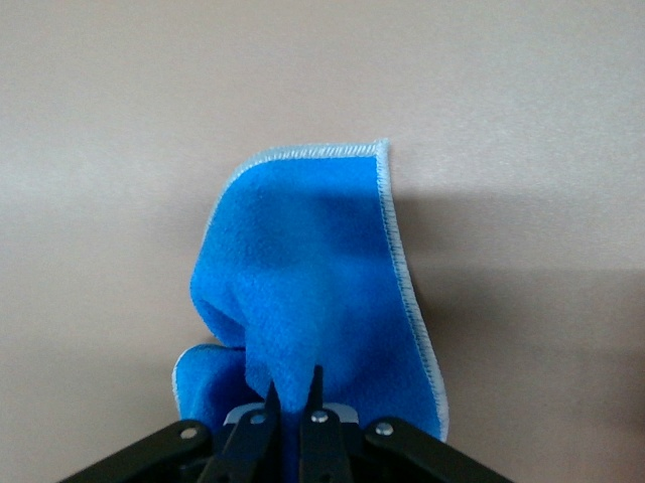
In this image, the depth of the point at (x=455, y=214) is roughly 0.189 meters.
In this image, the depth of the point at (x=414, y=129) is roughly 0.189 meters.
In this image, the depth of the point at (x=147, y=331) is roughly 0.252 meters.
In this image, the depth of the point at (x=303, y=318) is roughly 0.141 meters.
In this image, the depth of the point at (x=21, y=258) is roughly 0.274 meters.
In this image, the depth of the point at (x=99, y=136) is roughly 0.241 meters.
